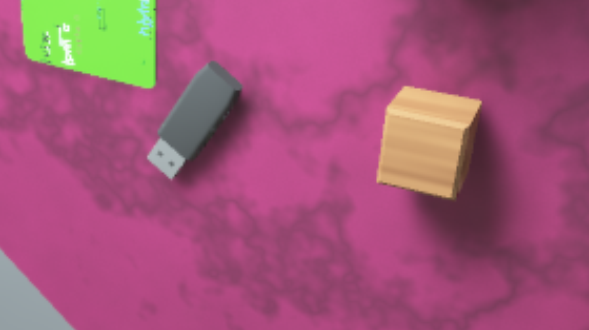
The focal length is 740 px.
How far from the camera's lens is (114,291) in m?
0.31

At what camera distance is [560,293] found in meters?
0.24

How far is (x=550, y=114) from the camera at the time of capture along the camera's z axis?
0.22 metres

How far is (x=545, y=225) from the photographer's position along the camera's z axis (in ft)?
0.76

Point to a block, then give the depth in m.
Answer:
(428, 141), 0.209 m

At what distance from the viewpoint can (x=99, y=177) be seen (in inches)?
11.42

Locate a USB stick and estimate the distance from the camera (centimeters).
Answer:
[194, 118], 25.5 centimeters

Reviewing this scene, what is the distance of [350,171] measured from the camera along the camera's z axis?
24.9 cm

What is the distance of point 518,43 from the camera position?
0.21 metres

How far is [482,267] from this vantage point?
24.4 cm
